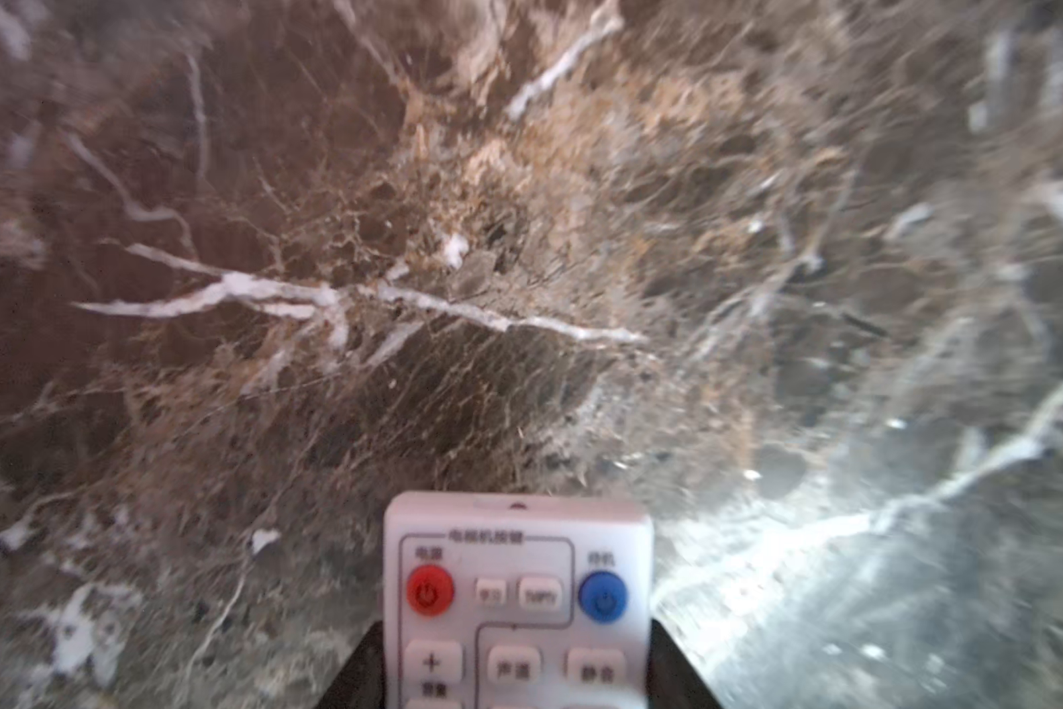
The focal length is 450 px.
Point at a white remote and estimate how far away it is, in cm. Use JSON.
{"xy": [515, 577], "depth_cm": 8.1}
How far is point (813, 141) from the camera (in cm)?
13.5
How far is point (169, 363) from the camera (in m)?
0.14
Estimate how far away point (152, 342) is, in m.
0.14
